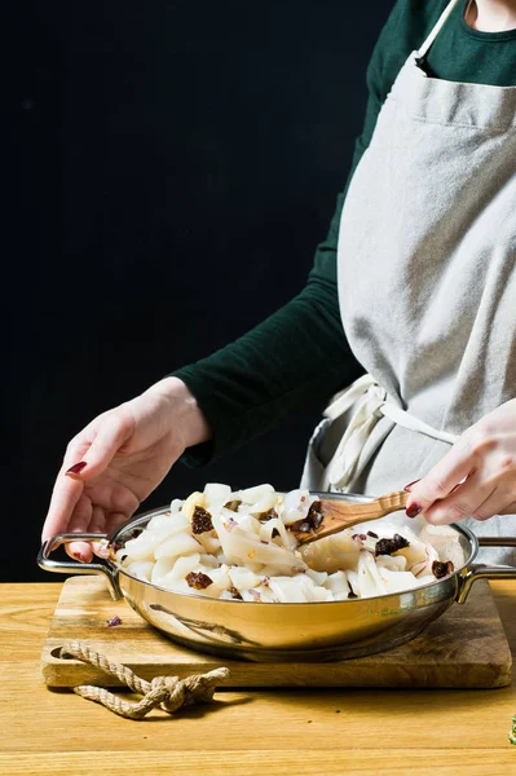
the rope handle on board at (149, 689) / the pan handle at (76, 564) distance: 14.4cm
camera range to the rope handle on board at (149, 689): 114.2cm
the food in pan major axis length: 25.8cm
